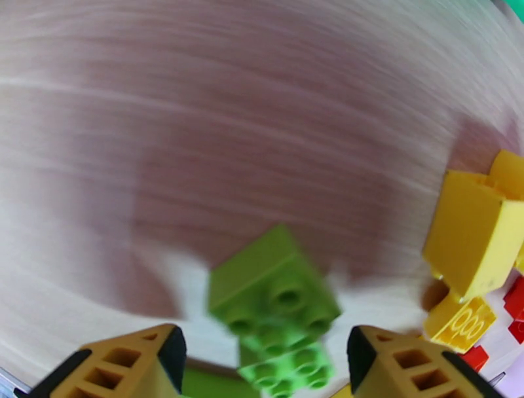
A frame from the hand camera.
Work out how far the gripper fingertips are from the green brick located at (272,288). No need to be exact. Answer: Approximately 3 cm
